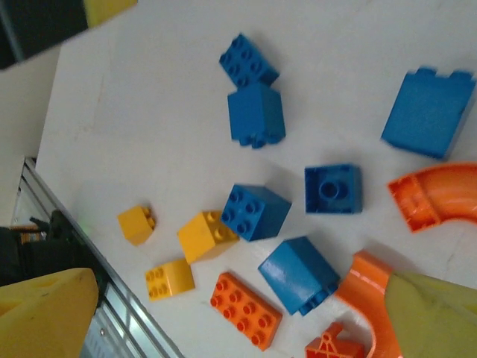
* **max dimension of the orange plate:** 6 cm.
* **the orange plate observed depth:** 24 cm.
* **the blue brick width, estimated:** 4 cm.
